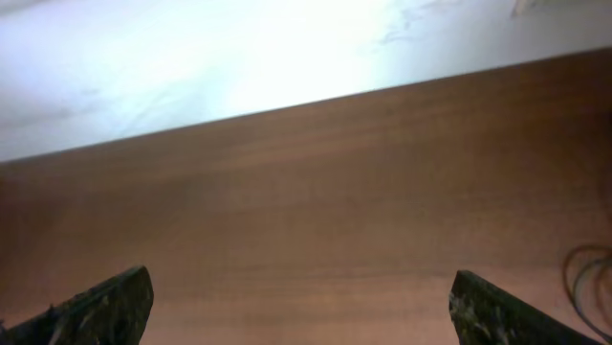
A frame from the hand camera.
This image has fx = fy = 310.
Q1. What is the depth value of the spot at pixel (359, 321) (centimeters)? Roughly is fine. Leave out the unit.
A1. 52

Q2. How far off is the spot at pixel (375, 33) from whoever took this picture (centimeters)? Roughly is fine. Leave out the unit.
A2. 59

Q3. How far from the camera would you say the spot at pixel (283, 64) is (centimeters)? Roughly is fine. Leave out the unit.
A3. 65

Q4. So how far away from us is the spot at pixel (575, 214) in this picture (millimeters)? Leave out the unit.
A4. 515

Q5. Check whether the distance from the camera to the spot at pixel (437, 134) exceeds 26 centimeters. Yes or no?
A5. yes

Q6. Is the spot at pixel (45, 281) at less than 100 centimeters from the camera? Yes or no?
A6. yes

